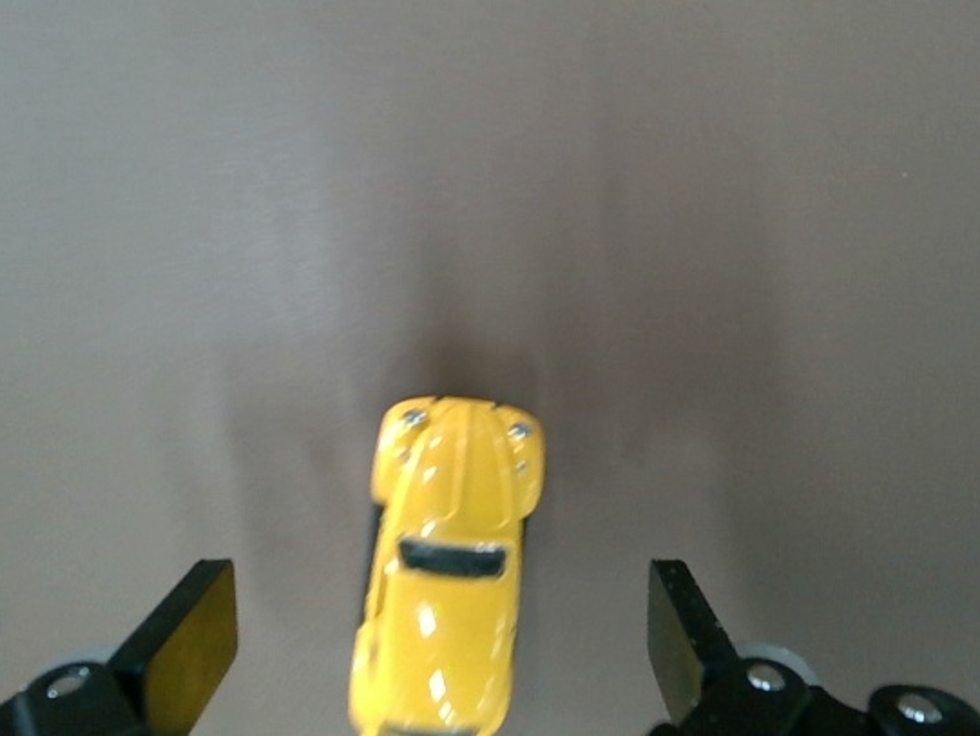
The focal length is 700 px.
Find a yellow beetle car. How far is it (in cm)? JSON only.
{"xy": [455, 459], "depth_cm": 18.1}
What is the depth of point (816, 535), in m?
0.221
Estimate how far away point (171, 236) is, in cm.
20.1
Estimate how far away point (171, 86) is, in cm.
19.9
